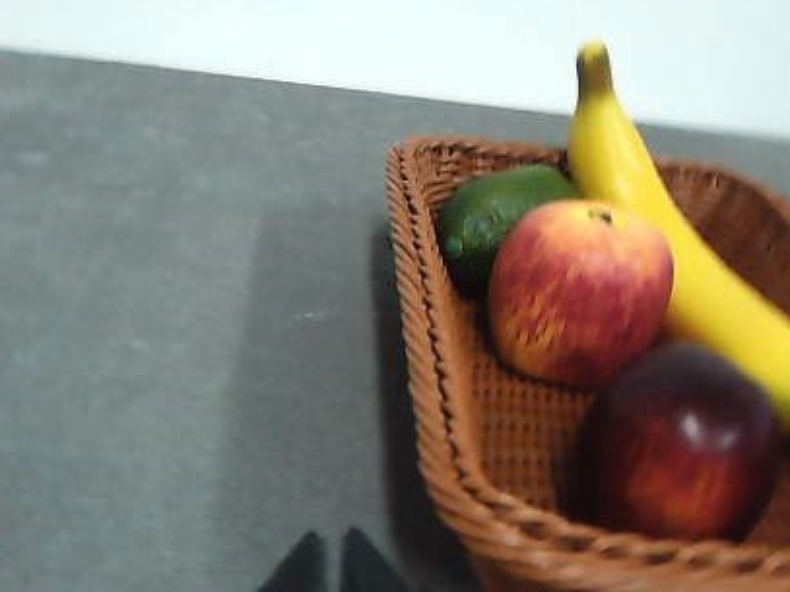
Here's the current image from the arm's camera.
**how far is the red-and-yellow apple at <581, 284> off the gripper centerline, left or right?**
Estimate: 9.0 centimeters right.

**Distance the end effector must still advance to draw even with the yellow banana?**
Looks like 23.5 centimeters.

**Tell me the sideways distance I'd have to cover to line up with the yellow banana.**
Looks like 15.4 centimeters right.

